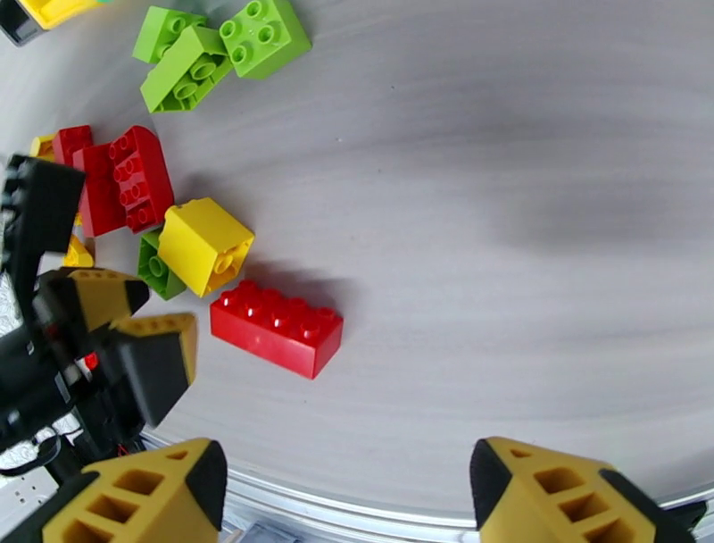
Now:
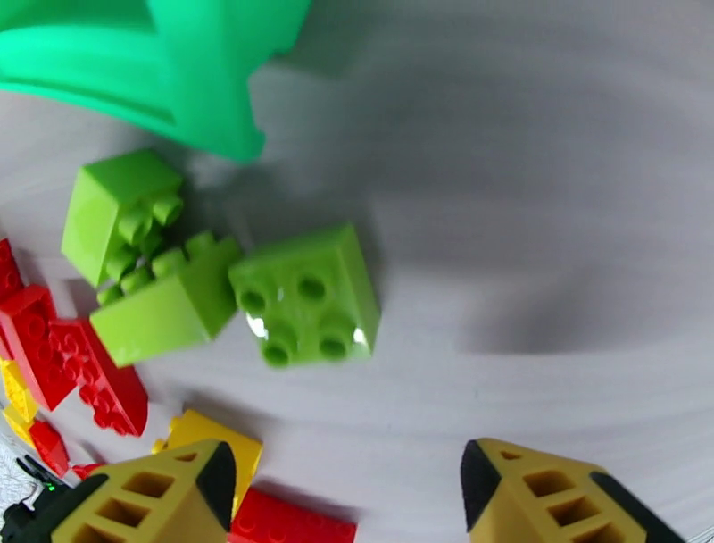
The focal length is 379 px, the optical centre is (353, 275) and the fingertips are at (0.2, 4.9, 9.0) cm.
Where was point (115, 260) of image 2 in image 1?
[163, 45]
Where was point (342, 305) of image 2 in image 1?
[270, 13]
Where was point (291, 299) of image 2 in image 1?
[245, 19]
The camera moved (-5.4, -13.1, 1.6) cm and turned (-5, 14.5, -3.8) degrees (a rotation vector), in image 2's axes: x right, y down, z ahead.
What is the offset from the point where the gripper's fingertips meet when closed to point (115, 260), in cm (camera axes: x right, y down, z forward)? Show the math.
Match in image 1: (163, 45)
Lens distortion: too large to triangulate
Estimated depth ≈ 8.9 cm
Right of the camera ≈ -6.6 cm
Down from the camera ≈ -0.4 cm
From the fingertips = (right, down, depth) - fingertips = (-6.6, -0.4, 8.9) - (0.2, 4.9, 9.0) = (-6.8, -5.3, -0.1) cm
Would closing now pinch that exact spot? no
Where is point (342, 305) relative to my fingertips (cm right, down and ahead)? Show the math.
Match in image 1: (270, 13)
Lens distortion: too large to triangulate
Estimated depth ≈ 9.0 cm
Right of the camera = (x - centre x) × depth / focal length = (342 - 353) × 9.0 / 379 = -0.3 cm
Down from the camera = (y - centre y) × depth / focal length = (305 - 275) × 9.0 / 379 = 0.7 cm
From the fingertips = (right, down, depth) - fingertips = (-0.3, 0.7, 9.0) - (0.2, 4.9, 9.0) = (-0.5, -4.2, 0.0) cm
Would closing now pinch that exact spot? no
